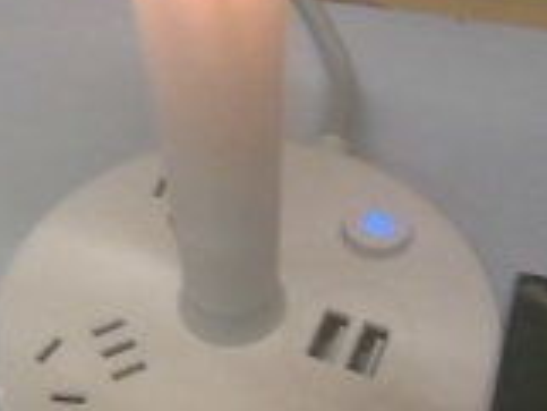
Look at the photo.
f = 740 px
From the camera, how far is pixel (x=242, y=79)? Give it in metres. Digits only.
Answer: 0.117
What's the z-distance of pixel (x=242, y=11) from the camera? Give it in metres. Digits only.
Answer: 0.109
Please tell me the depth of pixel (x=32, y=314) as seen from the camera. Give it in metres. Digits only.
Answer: 0.166
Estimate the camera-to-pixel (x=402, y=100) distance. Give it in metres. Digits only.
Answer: 0.267
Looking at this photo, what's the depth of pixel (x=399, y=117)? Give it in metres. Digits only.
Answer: 0.260
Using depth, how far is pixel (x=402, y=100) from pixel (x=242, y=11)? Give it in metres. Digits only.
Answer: 0.165
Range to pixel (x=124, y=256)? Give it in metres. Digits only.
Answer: 0.177
